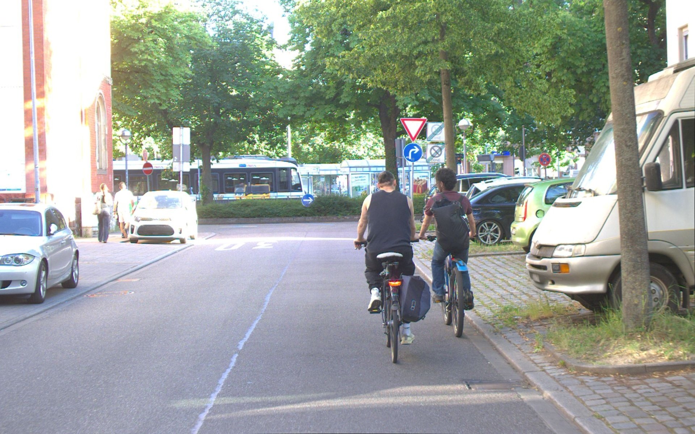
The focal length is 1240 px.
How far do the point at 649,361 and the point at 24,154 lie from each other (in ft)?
89.1

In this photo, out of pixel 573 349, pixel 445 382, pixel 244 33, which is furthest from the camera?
pixel 244 33

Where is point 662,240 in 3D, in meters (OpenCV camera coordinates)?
(3.11, 0.27, 12.14)

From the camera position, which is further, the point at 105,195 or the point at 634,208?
the point at 105,195

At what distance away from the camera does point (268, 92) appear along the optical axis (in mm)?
56020

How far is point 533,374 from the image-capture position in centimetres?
1049

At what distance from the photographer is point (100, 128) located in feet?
131

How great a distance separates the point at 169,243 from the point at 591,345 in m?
24.4

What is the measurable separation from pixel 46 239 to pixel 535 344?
8.79 metres

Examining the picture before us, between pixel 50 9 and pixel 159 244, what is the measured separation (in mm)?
7248

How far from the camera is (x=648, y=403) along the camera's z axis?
8.77m

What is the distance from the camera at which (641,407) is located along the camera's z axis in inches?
339

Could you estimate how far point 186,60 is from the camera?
47864 mm

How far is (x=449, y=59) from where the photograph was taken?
2357 cm

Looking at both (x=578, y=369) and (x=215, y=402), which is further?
(x=578, y=369)

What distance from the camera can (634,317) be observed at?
1080 cm

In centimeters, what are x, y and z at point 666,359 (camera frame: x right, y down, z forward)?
(263, 120, 1016)

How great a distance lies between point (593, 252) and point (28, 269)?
8563 millimetres

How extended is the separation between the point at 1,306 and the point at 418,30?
10079 millimetres

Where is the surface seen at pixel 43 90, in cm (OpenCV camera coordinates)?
(-841, -337, 3454)

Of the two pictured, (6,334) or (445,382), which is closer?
(445,382)

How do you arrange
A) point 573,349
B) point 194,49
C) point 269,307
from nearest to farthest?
point 573,349, point 269,307, point 194,49

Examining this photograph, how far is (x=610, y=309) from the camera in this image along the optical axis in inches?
502
